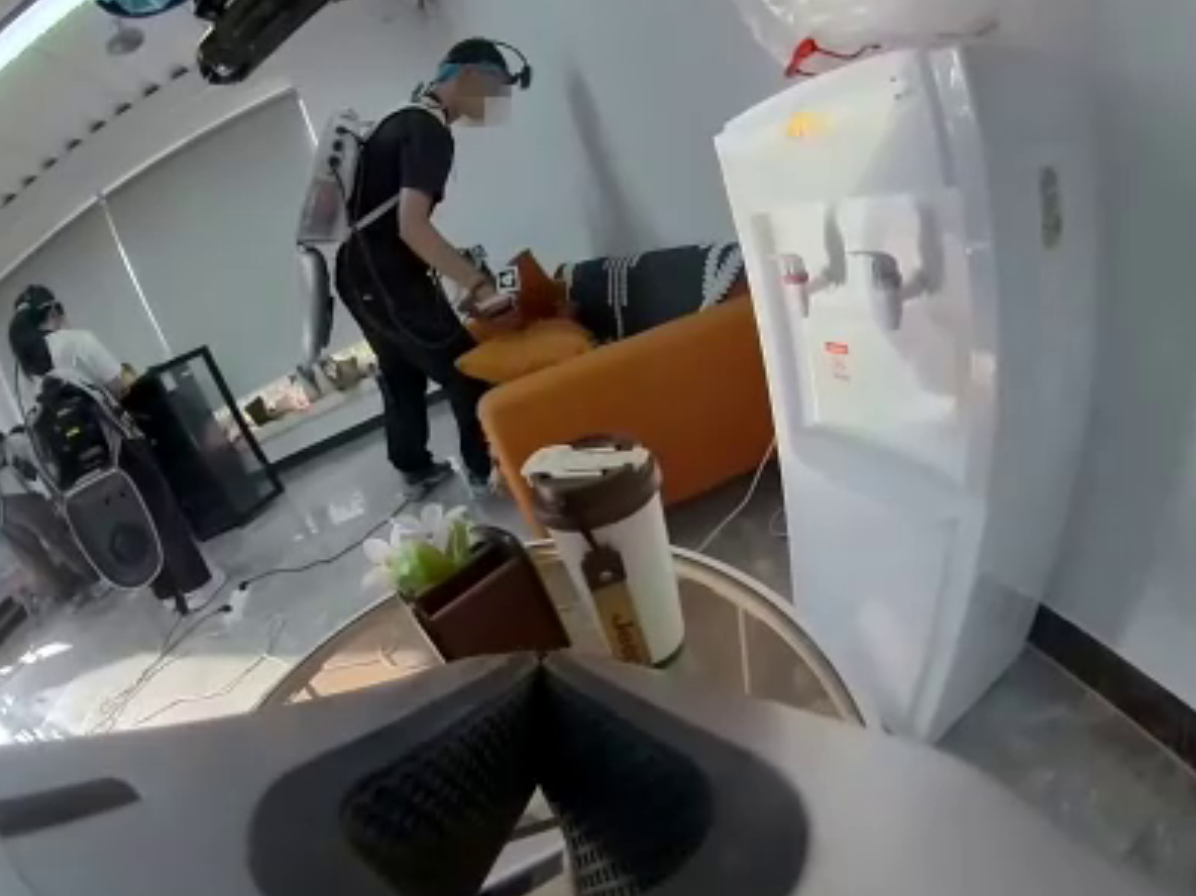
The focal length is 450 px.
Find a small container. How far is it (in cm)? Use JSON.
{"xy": [594, 491], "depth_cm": 27.6}
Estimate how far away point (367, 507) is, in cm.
206.9
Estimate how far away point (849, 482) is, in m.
0.488
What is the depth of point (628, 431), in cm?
95.3
